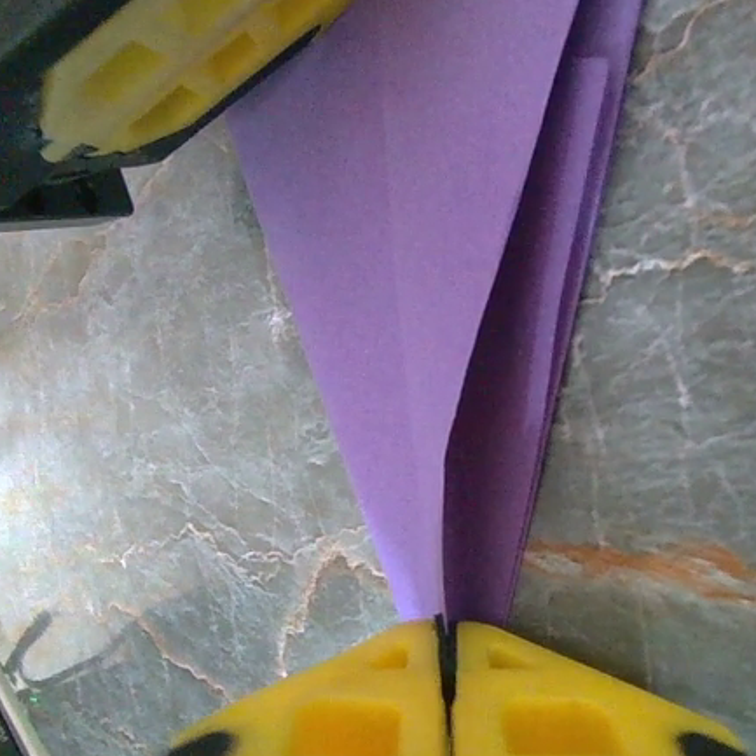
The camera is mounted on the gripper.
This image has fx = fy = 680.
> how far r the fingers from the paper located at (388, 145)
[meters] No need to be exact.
0.07 meters.
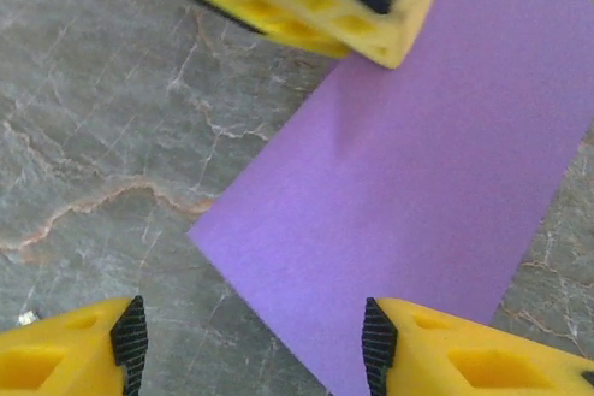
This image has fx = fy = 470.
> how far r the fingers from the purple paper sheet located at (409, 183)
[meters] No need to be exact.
0.07 meters.
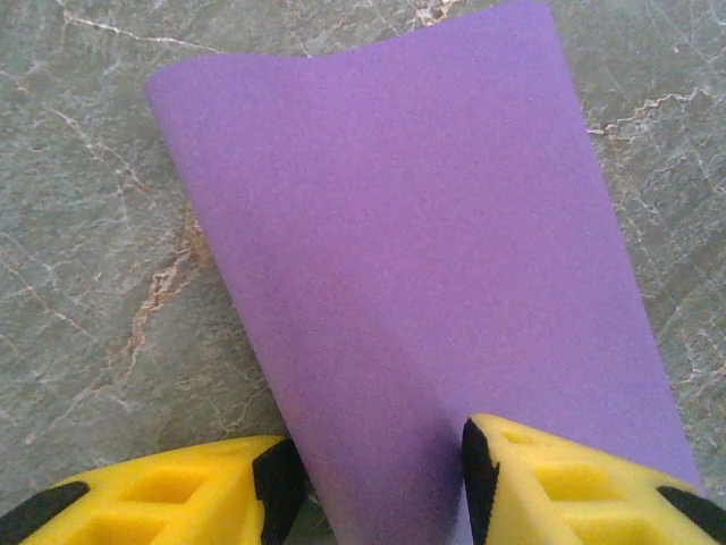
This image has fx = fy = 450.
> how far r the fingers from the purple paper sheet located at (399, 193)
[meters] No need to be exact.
0.05 meters.
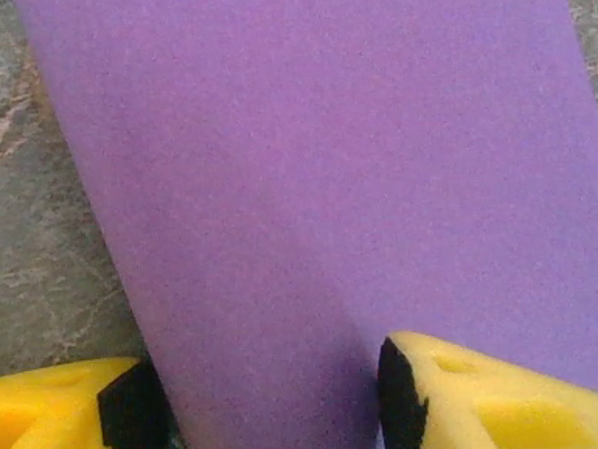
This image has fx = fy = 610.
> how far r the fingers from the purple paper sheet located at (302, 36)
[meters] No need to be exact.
0.05 meters.
